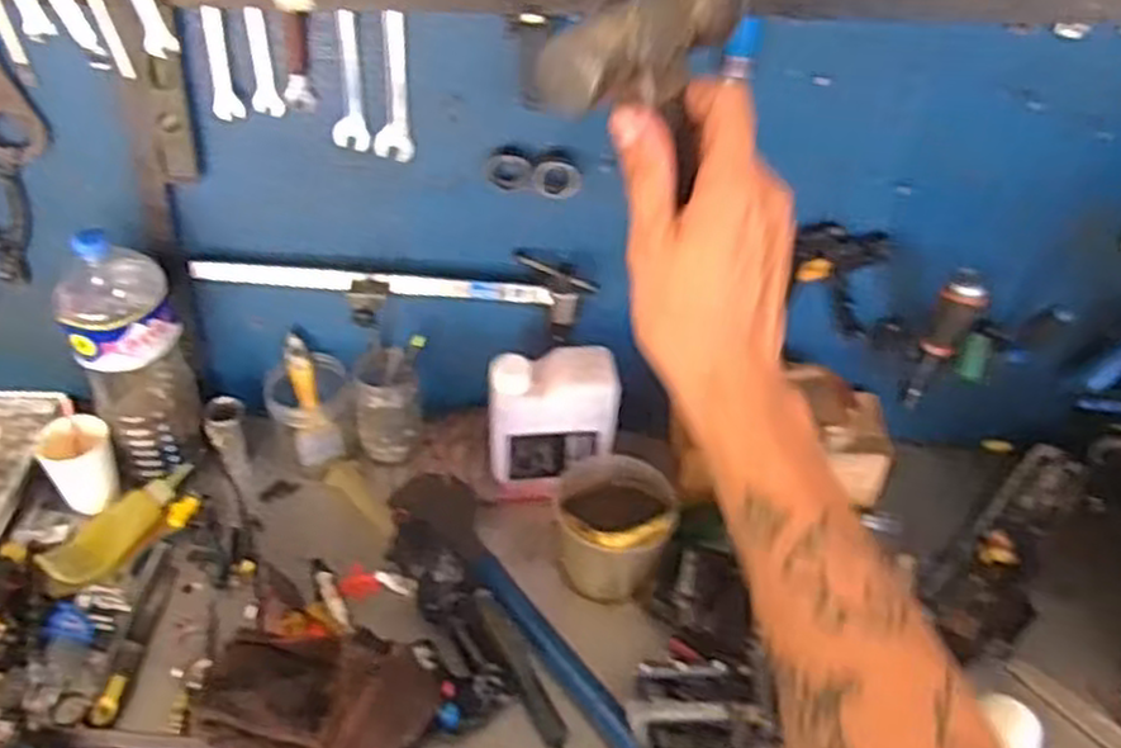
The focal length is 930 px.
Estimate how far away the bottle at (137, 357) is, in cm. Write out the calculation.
Edge pixels: (81, 231), (184, 464)
Actual size ≈ 26.7 cm
Size in pixels = sqrt((184 - 81)^2 + (464 - 231)^2) = 255 px
Depth = focal length * actual size / size in pixels = 930 * 26.7 / 255 = 97.4 cm
